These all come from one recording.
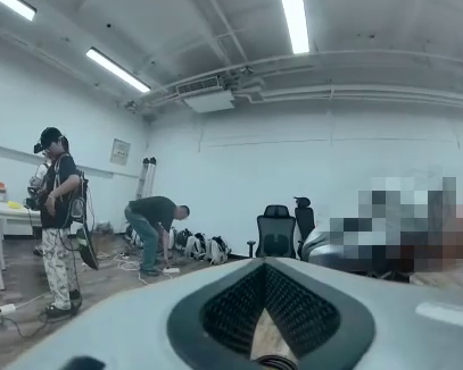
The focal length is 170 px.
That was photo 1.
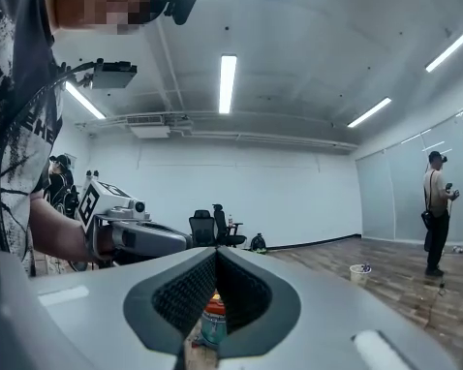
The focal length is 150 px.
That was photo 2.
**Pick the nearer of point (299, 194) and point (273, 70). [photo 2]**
point (273, 70)

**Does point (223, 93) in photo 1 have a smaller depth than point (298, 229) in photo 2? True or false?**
true

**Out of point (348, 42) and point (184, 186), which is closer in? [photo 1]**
point (348, 42)

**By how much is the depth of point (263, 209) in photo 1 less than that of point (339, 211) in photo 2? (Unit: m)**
0.98

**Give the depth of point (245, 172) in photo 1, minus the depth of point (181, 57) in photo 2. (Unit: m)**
1.26

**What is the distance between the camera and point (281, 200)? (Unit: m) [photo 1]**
2.95

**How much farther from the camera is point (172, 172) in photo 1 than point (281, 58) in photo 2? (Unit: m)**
1.95

